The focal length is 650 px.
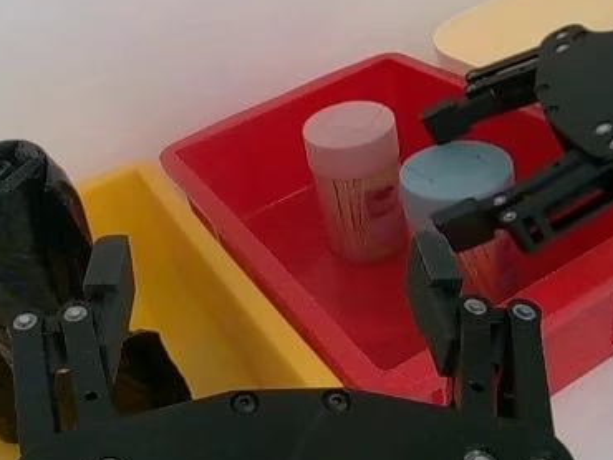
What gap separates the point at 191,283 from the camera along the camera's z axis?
36.9 centimetres

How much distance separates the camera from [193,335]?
0.362 metres

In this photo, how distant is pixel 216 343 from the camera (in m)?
0.353

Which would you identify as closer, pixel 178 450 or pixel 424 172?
pixel 178 450

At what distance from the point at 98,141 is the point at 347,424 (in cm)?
34.4

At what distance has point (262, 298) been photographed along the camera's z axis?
0.924ft

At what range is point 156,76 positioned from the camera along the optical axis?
1.387ft

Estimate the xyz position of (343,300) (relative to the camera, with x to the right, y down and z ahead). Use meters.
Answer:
(0.020, 0.039, 0.372)

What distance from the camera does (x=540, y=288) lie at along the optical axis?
0.861 ft

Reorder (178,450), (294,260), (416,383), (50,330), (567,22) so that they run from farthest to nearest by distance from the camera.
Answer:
(567,22), (294,260), (416,383), (50,330), (178,450)

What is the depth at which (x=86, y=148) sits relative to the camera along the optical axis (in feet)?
1.352

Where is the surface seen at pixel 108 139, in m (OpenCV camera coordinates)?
(-0.130, -0.059, 0.418)

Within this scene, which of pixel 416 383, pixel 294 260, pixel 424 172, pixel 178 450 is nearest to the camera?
pixel 178 450

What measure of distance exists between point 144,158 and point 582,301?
0.289 meters

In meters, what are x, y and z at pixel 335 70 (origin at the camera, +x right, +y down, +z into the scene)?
(0.020, -0.113, 0.458)

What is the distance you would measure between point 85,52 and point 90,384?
12.21 inches

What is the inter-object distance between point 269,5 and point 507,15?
7.51 inches

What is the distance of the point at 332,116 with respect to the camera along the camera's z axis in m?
0.372

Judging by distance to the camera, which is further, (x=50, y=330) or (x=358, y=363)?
(x=358, y=363)

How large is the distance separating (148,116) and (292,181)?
0.109 metres

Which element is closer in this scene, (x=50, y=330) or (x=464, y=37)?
(x=50, y=330)

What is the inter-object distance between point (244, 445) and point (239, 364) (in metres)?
0.226

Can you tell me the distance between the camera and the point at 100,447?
10.9 centimetres
